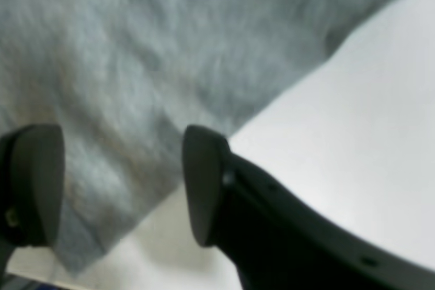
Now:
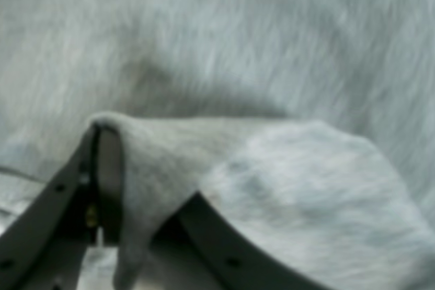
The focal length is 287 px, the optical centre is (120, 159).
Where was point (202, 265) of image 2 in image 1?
on the gripper
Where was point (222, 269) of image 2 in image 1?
on the gripper
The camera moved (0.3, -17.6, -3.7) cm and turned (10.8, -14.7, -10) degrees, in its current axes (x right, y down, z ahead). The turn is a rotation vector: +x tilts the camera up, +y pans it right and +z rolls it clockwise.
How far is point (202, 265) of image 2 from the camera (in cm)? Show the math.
Match in image 1: it moves with the camera, so can't triangulate
Depth by eye ≈ 6.1 cm
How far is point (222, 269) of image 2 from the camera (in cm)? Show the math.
Match in image 1: it moves with the camera, so can't triangulate
Depth by eye ≈ 5.7 cm
